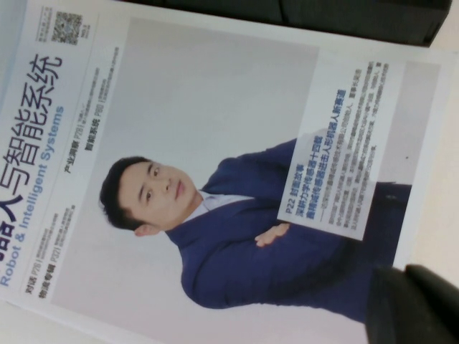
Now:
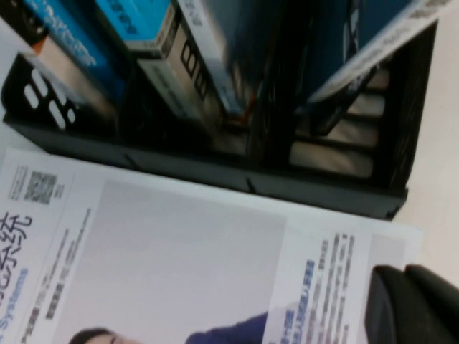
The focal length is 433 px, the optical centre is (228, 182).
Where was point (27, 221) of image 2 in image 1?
[57, 62]
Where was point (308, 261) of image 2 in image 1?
[339, 91]
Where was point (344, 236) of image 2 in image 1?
[378, 65]
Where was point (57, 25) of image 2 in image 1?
out of view
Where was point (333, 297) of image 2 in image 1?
[362, 122]
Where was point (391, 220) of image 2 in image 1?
[428, 45]
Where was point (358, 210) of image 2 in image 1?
[394, 33]
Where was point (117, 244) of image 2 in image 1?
[148, 81]
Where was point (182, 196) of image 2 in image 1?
[211, 30]
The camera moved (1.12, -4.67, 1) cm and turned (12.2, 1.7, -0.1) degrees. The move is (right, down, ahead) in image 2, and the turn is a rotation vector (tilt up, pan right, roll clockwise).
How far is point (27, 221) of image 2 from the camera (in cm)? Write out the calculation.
Match in image 1: (57, 62)
Lens distortion: small
Corrected for the turn = (57, 62) rotated by (-12.2, -1.7, 0.1) degrees = (48, 156)
Parallax in y = 156 - 221 = -65 px
Pixels from centre = 156 - 182 = -26 px
Depth = (focal length × move down - pixels from centre × move ahead) / parallax = (433 × (-4.67) - (-26) × 1) / (-65) = (-2022.11 - (-26)) / (-65) = -1996.11 / (-65) = 30.7 cm
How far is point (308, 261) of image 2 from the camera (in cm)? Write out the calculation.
Match in image 1: (339, 91)
Lens distortion: small
Corrected for the turn = (339, 91) rotated by (-12.2, -1.7, 0.1) degrees = (323, 185)
Parallax in y = 185 - 261 = -76 px
Pixels from centre = 185 - 182 = 3 px
Depth = (focal length × move down - pixels from centre × move ahead) / parallax = (433 × (-4.67) - 3 × 1) / (-76) = (-2022.11 - 3) / (-76) = -2025.11 / (-76) = 26.6 cm
